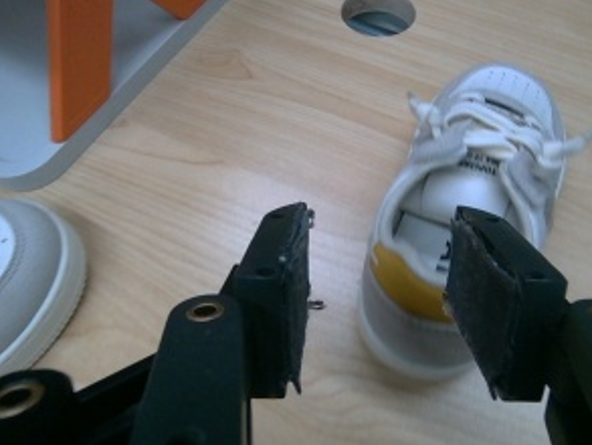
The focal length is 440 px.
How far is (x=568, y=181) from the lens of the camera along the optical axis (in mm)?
214

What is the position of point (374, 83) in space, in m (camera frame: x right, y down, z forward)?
(0.047, -0.082, 0.257)

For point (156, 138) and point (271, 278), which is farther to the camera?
point (156, 138)

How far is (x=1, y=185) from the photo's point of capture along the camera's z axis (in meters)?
0.24

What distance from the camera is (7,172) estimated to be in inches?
9.13

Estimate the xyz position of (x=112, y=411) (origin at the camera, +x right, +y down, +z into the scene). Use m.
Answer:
(-0.027, 0.028, 0.067)

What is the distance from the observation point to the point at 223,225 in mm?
220

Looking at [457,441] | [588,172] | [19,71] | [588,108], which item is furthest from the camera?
[19,71]

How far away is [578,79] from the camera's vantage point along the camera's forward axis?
9.69 inches

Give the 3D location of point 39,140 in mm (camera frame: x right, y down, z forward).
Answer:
(-131, -42, 242)

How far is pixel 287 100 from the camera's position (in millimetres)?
256

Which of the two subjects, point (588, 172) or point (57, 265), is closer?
point (57, 265)

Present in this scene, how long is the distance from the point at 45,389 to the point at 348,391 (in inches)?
5.39

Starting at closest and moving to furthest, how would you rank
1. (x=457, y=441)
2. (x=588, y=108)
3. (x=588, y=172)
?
(x=457, y=441) < (x=588, y=172) < (x=588, y=108)

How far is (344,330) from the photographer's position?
189 mm

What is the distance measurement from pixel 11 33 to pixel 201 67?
11.9 centimetres

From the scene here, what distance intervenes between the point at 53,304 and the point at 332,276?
11.5 cm

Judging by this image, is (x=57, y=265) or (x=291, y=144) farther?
(x=291, y=144)

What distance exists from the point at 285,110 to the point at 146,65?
3.38 inches

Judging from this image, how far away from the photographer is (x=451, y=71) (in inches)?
10.11

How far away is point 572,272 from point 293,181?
0.14 metres

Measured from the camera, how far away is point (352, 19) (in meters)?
0.29
